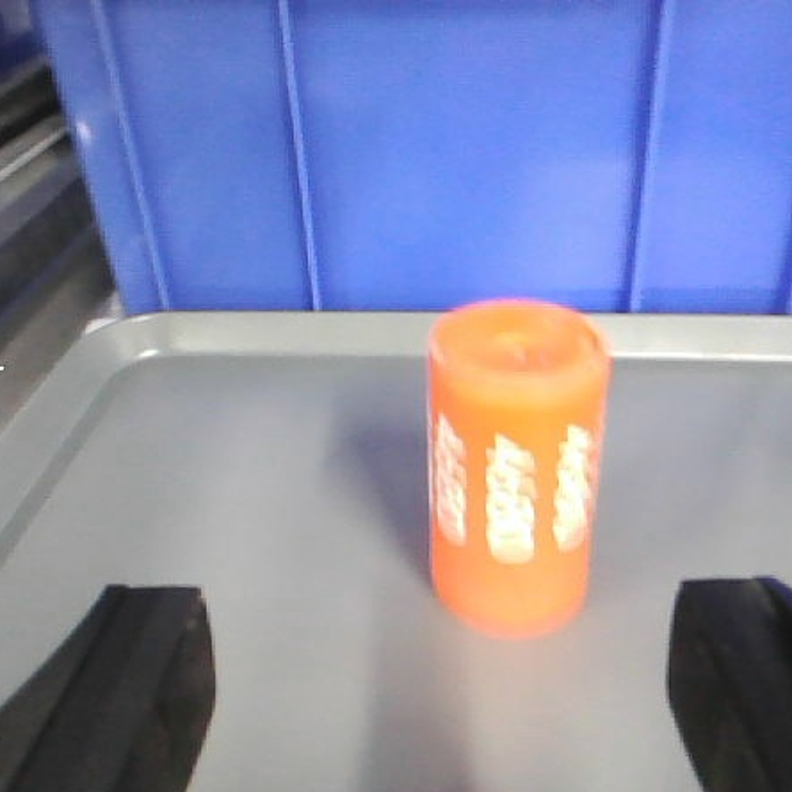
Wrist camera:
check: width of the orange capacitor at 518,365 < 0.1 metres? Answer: yes
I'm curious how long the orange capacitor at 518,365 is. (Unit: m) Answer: 0.093
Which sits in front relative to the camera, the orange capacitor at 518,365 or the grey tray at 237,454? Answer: orange capacitor
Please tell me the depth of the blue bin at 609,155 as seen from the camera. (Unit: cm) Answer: 35.2
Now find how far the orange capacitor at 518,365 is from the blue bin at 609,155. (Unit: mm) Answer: 171
